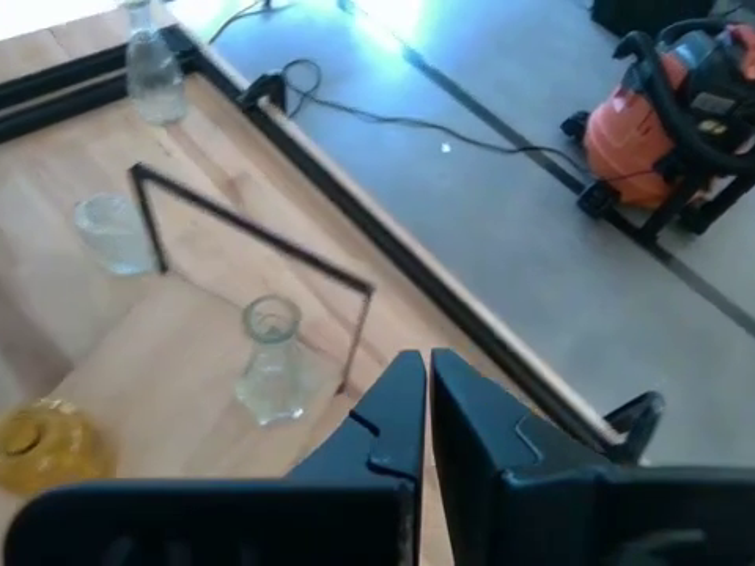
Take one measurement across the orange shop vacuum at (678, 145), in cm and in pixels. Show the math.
Actual size ≈ 69.9 cm
Edge pixels: (656, 40), (697, 232)
Size in pixels = √((697 − 656)² + (232 − 40)²) = 196 px
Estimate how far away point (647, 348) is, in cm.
160.9
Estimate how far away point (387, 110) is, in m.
2.04
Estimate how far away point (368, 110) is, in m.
2.02
